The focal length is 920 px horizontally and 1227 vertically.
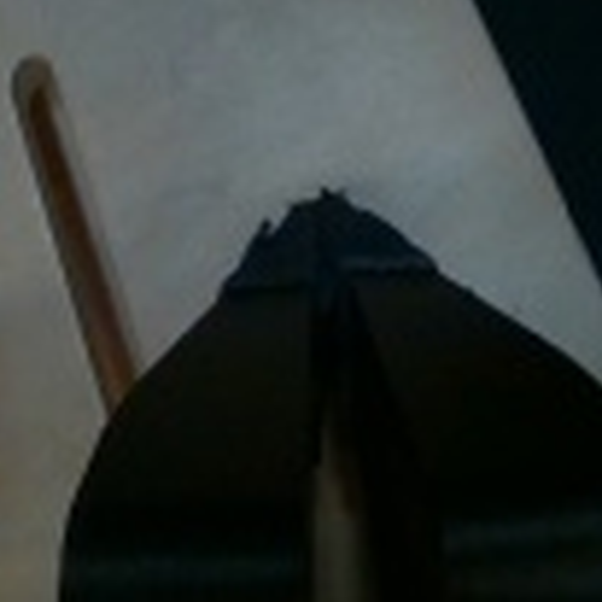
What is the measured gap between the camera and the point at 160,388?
0.302 feet

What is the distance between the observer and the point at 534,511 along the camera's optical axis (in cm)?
7.8

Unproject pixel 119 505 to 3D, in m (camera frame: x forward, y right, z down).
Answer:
(0.077, -0.015, 0.012)

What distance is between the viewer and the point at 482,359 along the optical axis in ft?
0.320

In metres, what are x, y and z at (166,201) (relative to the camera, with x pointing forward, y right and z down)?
(0.154, -0.023, -0.013)

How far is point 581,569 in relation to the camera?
7.5 centimetres

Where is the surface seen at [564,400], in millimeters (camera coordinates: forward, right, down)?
(91, 25, 7)

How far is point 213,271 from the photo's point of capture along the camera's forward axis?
15.2 cm

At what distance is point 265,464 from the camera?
0.082 metres

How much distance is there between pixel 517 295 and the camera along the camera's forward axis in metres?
0.146

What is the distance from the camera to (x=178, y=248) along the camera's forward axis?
0.501 ft

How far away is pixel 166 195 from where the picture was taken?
0.505 ft

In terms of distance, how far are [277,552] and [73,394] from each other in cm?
8.4
